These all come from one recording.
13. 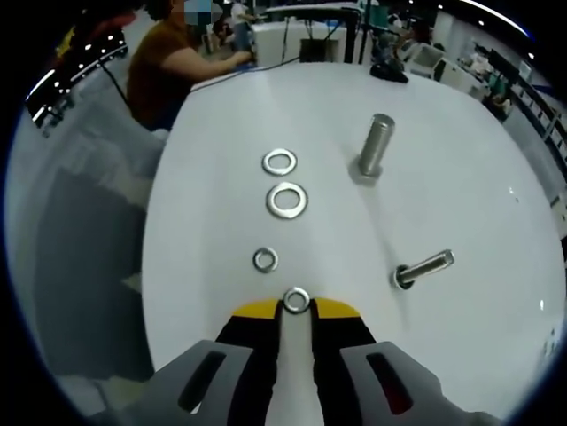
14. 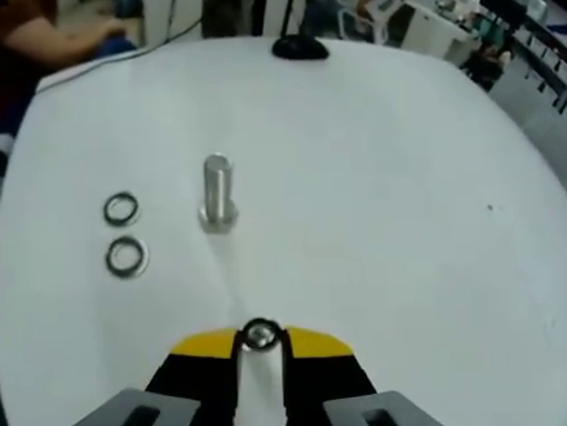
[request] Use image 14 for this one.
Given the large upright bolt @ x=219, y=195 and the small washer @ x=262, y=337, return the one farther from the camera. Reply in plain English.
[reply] The large upright bolt lies farther out.
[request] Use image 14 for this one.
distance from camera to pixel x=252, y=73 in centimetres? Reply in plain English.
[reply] Its depth is about 37.3 centimeters.
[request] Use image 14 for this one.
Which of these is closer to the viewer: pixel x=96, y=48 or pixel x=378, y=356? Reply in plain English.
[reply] The nearer one is pixel x=378, y=356.
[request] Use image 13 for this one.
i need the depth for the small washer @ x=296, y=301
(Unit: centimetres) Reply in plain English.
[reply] Its depth is about 12.4 centimeters.
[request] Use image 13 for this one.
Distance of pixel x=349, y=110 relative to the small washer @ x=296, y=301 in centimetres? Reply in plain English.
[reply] That's roughly 25.4 centimeters.
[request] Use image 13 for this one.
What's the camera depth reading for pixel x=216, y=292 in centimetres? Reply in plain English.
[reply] About 12.8 centimeters from the camera.
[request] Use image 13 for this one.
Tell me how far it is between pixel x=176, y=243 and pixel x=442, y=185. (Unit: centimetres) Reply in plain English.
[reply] 29.2 centimeters or so.
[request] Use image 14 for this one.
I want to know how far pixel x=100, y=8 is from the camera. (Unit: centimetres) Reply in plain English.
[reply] Its depth is about 257.7 centimeters.
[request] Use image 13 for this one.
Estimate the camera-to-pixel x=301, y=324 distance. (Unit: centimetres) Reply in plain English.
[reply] About 11.6 centimeters from the camera.
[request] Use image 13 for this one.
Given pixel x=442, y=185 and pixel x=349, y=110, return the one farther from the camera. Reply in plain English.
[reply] The farther one is pixel x=349, y=110.
